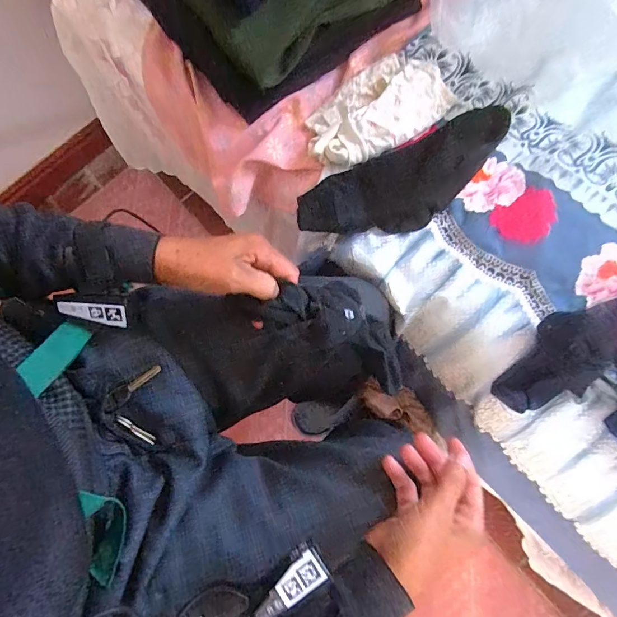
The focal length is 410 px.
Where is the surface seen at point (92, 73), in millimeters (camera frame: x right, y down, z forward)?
(-378, -410, 716)

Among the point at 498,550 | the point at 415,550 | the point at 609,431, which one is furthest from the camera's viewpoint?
the point at 498,550

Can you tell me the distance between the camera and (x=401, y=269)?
519 millimetres

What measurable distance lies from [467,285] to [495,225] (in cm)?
8.3

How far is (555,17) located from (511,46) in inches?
2.04

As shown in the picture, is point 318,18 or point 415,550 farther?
point 318,18

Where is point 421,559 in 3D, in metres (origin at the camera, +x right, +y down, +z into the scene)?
(0.090, 0.201, 0.329)

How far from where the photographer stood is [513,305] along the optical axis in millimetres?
483

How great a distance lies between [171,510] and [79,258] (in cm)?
25.2

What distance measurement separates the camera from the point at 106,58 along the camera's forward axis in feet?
2.098

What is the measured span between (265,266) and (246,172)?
0.702 feet

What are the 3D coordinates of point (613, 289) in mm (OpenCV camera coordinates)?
(353, -22, 475)

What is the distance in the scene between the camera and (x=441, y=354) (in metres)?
0.522

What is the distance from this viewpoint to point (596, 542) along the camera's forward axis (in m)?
0.492

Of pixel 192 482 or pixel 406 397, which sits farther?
pixel 406 397

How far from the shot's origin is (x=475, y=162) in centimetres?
51.6

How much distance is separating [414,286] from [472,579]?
75.7cm

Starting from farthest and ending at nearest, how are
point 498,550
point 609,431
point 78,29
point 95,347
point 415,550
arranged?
point 498,550 → point 78,29 → point 609,431 → point 95,347 → point 415,550

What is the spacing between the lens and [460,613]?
0.886 meters

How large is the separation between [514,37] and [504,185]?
0.193m

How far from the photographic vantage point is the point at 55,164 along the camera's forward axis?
100.7 centimetres

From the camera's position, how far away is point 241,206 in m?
0.570

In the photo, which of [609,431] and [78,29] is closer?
[609,431]
